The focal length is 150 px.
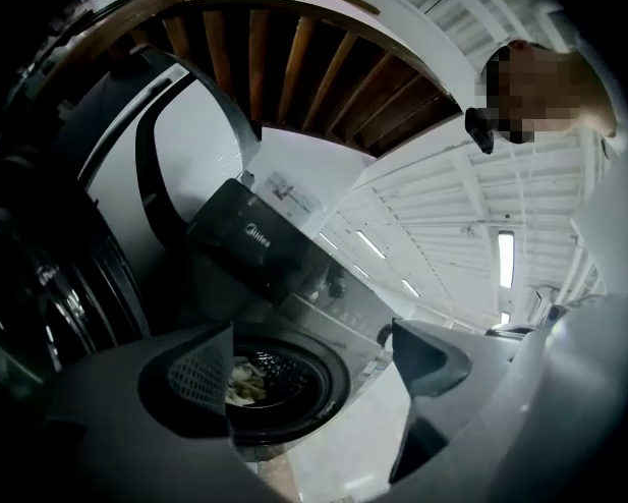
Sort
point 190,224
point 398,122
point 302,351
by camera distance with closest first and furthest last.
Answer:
point 190,224, point 302,351, point 398,122

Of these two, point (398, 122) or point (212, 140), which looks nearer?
point (212, 140)

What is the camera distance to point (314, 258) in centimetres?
25.8

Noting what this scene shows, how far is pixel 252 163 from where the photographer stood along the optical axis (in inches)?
55.18

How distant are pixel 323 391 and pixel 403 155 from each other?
198.1cm

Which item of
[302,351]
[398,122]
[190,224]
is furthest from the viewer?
[398,122]

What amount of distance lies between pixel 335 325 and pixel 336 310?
1.29 inches

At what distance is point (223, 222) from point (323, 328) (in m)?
0.252

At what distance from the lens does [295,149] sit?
150.5cm

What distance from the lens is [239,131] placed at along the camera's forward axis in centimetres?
37.4

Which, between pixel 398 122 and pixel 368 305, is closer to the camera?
pixel 368 305

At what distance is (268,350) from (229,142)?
546 mm

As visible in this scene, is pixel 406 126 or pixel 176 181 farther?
pixel 406 126

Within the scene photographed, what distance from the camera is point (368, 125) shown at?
1.337 metres

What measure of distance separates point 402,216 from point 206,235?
301.6 centimetres

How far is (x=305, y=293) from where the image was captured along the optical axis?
10.09 inches

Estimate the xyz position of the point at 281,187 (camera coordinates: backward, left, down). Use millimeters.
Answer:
(-321, 72, -141)

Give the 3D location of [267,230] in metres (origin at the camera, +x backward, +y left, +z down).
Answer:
(-0.233, 0.073, -0.033)

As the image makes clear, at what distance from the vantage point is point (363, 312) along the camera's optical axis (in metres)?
0.298

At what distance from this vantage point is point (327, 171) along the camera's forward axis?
168.8cm

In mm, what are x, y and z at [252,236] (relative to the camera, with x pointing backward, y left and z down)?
(-227, 94, -23)

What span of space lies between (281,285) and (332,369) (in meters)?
0.244

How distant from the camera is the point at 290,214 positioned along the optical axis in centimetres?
33.2
